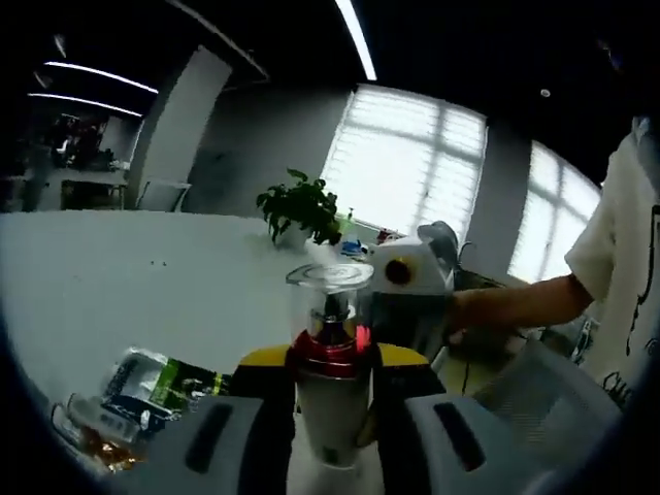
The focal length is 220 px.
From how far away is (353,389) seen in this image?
0.094 m

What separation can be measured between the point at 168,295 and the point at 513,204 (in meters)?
2.863

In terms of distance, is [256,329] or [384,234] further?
[384,234]

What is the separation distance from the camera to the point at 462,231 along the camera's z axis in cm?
212.4

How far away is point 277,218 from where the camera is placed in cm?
87.9

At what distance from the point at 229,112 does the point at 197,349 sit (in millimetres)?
3778

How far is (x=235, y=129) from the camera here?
273.8 cm

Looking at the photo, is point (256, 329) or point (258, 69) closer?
point (256, 329)

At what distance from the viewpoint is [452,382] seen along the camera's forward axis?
1.374 meters

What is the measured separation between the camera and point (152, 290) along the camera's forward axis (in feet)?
0.940

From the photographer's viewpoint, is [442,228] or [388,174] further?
[388,174]

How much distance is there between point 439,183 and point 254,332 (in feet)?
7.908

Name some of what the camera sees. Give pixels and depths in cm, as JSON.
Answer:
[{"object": "potted plant", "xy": [302, 206], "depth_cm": 86.5}, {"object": "white bottle", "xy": [330, 406], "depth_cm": 9.4}, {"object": "sachet", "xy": [170, 382], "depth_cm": 15.0}]

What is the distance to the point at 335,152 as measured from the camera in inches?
97.43

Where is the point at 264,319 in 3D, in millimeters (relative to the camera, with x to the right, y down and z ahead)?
(-125, 127, 360)

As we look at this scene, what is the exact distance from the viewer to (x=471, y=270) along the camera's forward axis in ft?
6.714

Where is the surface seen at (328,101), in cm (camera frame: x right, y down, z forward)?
(-8.8, -189.3, 239.1)

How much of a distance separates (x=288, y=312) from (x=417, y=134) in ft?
8.279
